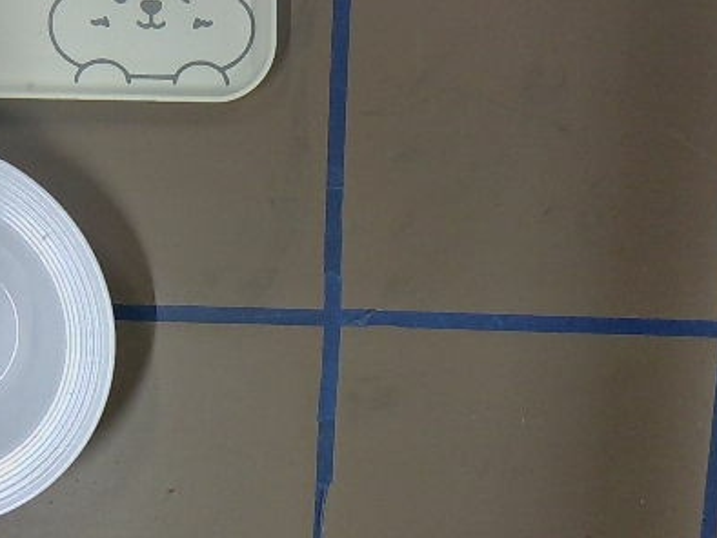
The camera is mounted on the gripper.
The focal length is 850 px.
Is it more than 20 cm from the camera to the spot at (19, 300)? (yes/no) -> yes
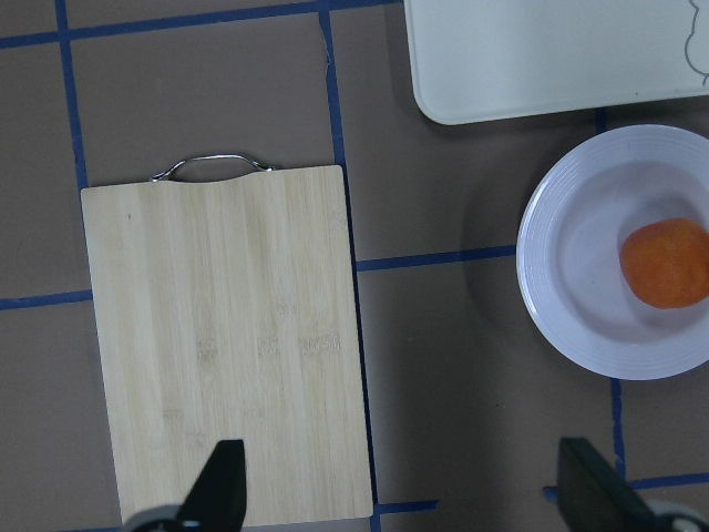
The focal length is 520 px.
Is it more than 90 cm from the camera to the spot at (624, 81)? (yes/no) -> no
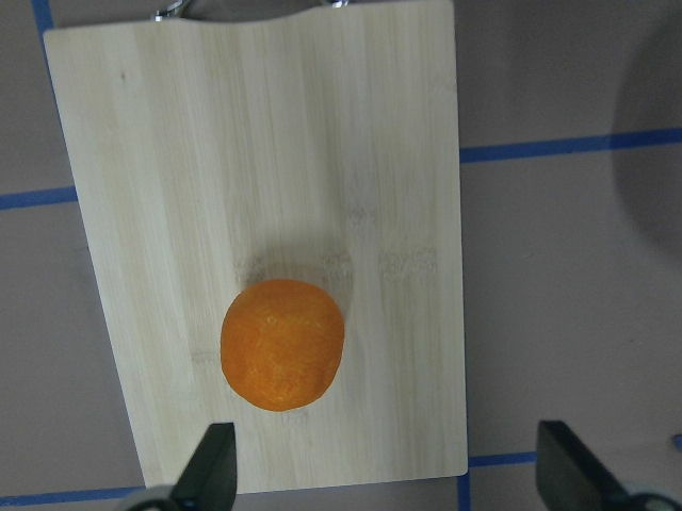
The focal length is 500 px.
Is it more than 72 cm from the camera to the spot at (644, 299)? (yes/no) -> no
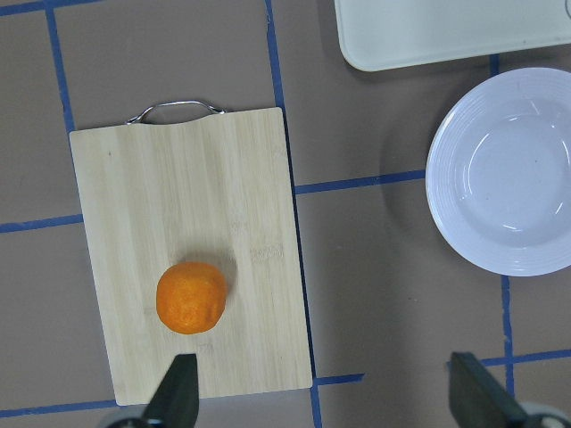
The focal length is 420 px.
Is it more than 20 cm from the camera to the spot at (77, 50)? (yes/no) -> yes
